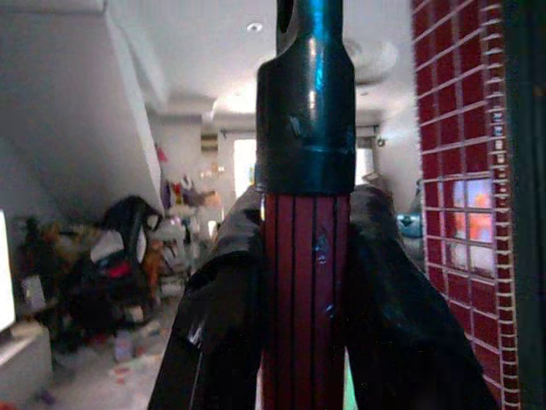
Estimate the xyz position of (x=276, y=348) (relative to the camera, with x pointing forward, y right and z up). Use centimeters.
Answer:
(7.6, 0.0, -3.1)

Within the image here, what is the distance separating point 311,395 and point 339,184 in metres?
0.047

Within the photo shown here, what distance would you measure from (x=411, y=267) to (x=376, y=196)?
0.101ft

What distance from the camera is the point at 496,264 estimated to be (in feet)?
1.586

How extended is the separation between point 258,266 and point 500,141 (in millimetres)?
527

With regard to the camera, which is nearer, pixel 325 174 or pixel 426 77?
pixel 325 174

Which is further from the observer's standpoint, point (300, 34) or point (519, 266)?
point (519, 266)

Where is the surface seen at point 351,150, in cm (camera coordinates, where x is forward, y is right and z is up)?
(7.2, 1.5, 1.1)

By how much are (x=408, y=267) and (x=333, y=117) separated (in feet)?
0.104

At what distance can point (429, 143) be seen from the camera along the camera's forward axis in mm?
630

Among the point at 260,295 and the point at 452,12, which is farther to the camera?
the point at 452,12

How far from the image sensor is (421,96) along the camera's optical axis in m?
0.649

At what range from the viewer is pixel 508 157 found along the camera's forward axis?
1.550 ft

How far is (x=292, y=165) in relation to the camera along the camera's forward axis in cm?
6.9

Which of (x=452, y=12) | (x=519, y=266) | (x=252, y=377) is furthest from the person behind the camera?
(x=452, y=12)

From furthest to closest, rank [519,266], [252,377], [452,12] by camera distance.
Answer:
[452,12]
[519,266]
[252,377]

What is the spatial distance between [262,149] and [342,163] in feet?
0.056

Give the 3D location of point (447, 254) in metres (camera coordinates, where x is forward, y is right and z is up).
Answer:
(0.582, 0.284, -0.084)

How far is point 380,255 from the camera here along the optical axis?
6.5cm

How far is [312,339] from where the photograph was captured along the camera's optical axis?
74mm

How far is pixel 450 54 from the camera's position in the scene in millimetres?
567

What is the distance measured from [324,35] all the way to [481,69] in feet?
1.804

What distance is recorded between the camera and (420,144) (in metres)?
0.656
